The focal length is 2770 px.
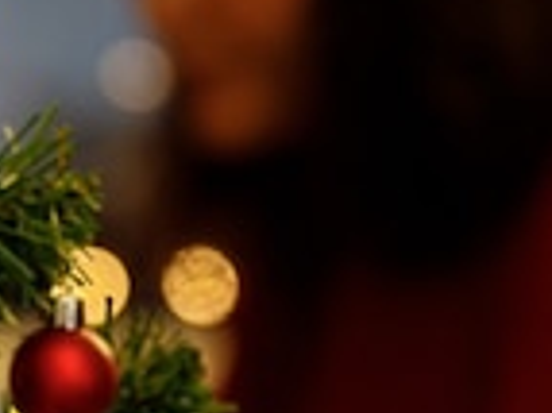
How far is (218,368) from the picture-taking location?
1.84 metres

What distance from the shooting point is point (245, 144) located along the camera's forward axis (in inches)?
66.5

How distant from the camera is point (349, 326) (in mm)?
1590

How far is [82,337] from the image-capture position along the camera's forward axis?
2.33 feet

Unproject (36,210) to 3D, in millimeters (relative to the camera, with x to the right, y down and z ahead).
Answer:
(-59, 1, 685)

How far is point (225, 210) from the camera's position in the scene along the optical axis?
1.74 meters

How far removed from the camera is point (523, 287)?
57.9 inches

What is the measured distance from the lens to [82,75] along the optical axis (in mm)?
3387

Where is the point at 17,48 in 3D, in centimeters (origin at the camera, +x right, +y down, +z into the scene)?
(-32, -19, 337)

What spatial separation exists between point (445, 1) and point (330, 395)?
9.2 inches

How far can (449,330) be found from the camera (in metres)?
1.53

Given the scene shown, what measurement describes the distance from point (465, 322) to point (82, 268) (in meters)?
0.83

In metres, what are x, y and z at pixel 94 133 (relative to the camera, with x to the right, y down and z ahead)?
(-0.22, -0.09, 3.28)

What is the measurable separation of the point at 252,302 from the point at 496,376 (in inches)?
9.0

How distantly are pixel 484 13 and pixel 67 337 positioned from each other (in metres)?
0.84

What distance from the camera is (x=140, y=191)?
192cm
